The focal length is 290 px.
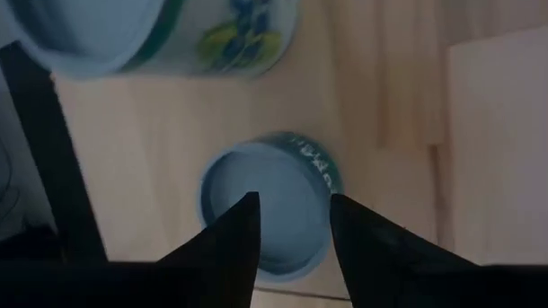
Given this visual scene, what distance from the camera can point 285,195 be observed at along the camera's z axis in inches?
5.18

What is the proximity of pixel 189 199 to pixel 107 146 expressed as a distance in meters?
0.07

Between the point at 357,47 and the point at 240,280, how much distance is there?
147 mm

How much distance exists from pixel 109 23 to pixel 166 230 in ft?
0.51

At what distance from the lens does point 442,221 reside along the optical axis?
17.1 centimetres

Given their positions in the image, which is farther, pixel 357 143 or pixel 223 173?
pixel 357 143

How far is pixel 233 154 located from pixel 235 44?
0.05 m

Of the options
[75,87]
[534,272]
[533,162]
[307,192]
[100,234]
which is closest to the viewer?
[534,272]

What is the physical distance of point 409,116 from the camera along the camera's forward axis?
0.542 ft

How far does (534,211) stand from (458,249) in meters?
0.04

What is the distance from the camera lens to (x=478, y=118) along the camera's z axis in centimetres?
15.3

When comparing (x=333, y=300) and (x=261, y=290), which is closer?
(x=333, y=300)

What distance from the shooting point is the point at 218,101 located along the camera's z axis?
6.18 inches

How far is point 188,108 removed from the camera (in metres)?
0.17

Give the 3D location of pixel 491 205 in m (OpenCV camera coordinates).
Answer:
(0.121, 0.029, 0.159)

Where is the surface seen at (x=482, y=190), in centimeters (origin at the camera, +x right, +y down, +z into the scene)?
(11.6, 2.0, 15.9)

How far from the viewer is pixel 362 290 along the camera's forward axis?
0.08 meters

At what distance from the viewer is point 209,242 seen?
6.6 cm

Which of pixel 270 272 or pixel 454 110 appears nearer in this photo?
pixel 270 272

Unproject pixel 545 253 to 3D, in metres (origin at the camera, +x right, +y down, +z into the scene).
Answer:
(0.147, 0.054, 0.154)

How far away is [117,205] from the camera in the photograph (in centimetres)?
20.9

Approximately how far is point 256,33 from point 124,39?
0.160 ft

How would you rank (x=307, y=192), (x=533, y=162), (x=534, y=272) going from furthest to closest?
(x=533, y=162)
(x=307, y=192)
(x=534, y=272)
